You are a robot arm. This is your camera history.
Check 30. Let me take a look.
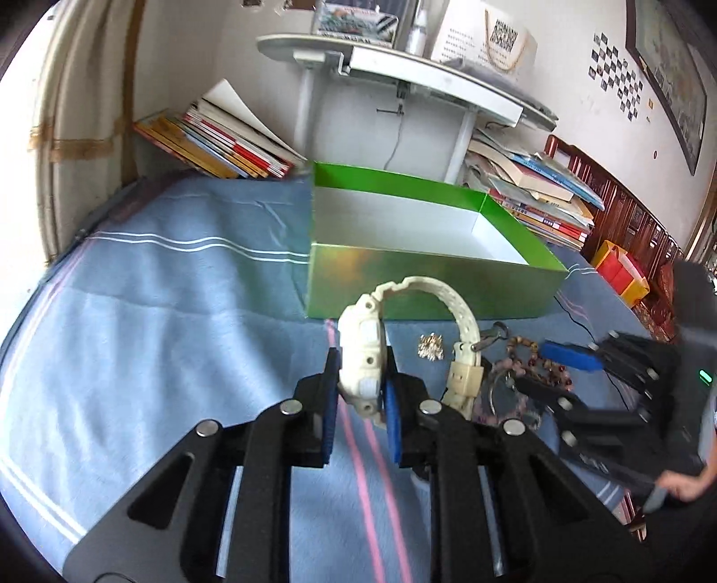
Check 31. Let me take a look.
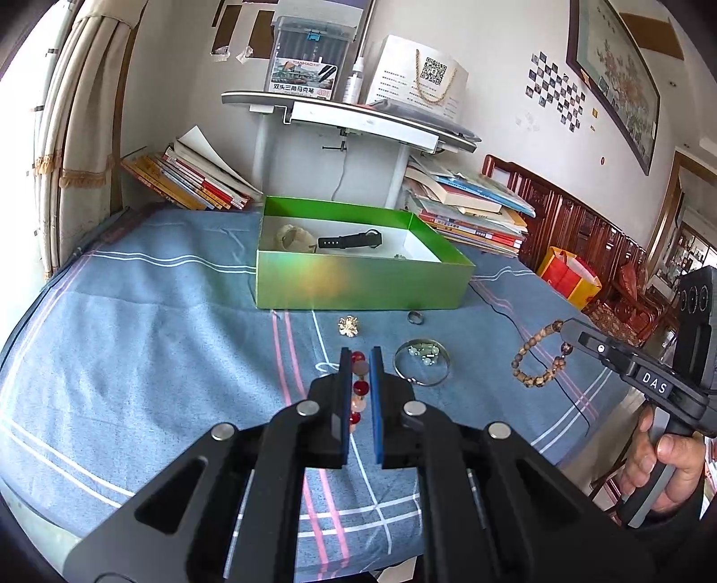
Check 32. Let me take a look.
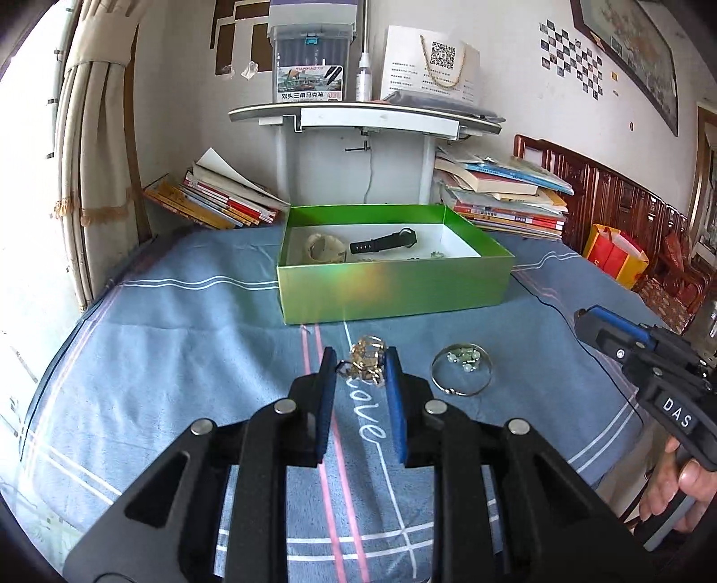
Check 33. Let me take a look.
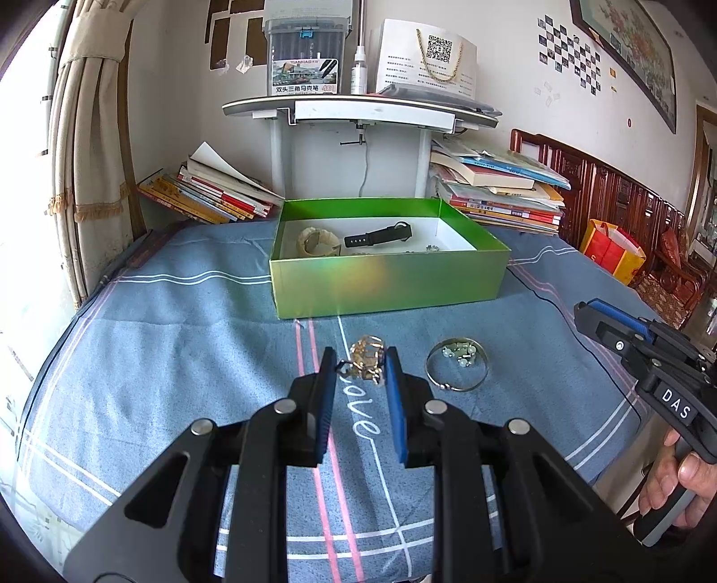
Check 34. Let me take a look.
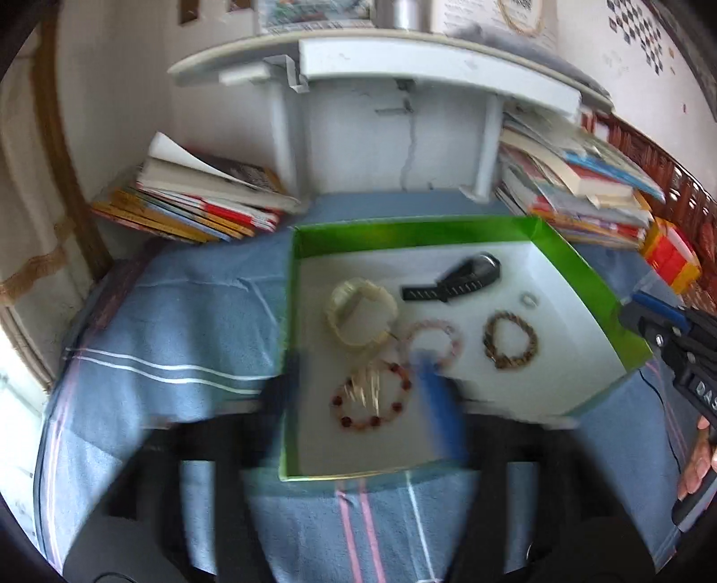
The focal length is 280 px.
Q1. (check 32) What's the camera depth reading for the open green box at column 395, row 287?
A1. Approximately 11.4 inches.

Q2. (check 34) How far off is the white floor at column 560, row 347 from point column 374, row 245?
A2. Just about 8.5 inches.

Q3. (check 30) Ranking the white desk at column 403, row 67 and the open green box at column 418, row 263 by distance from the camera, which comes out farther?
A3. The white desk is farther.

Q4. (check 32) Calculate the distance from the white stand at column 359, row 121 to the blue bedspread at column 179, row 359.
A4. Just about 15.0 inches.

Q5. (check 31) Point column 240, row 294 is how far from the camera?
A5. Depth: 12.2 inches.

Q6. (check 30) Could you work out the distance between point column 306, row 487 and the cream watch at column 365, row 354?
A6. Just about 3.9 inches.

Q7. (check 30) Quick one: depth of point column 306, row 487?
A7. Depth: 4.9 inches.

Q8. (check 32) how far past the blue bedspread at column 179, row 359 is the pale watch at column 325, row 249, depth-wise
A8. About 7.2 inches further away.

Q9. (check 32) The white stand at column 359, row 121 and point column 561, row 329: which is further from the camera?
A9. The farther one is the white stand at column 359, row 121.

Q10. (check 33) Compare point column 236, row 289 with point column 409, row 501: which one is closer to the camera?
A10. It's point column 409, row 501.

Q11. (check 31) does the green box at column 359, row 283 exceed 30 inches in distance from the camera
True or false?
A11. False.

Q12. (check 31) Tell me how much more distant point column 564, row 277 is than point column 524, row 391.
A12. 21.1 inches behind.

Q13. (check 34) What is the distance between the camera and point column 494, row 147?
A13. 15.3 inches or so.

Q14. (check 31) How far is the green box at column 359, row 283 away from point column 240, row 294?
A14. It comes to 5.6 inches.

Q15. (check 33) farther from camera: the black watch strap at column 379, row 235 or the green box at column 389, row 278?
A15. The black watch strap, by depth.

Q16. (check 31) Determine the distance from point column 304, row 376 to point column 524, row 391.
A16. About 9.8 inches apart.

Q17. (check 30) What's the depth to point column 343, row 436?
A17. I'd estimate 6.1 inches.

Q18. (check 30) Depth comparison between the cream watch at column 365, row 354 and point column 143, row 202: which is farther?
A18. It would be point column 143, row 202.

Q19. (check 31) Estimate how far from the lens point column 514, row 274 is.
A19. Somewhere near 21.9 inches.

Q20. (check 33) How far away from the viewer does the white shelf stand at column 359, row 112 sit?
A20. 13.4 inches.

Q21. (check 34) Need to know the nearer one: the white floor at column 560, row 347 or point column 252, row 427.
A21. Going with point column 252, row 427.

